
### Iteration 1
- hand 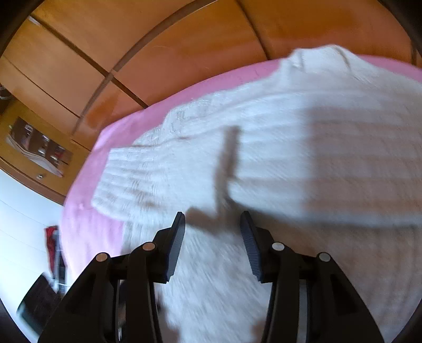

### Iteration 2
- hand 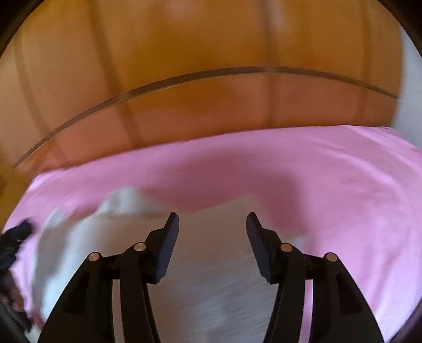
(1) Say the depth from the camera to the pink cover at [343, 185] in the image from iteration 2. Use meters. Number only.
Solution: 0.229
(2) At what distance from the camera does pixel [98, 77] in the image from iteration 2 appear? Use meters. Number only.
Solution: 0.282
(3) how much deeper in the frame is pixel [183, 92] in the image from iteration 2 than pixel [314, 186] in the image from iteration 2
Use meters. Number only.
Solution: 0.102
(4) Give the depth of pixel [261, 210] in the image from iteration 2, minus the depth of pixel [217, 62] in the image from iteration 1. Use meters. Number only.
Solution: -0.037
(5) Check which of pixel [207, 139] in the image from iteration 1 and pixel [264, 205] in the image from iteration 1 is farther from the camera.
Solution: pixel [207, 139] in the image from iteration 1
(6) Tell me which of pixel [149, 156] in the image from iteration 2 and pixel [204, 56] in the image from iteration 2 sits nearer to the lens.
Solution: pixel [204, 56] in the image from iteration 2
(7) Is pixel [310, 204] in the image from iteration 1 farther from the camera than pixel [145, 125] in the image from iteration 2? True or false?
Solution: False.
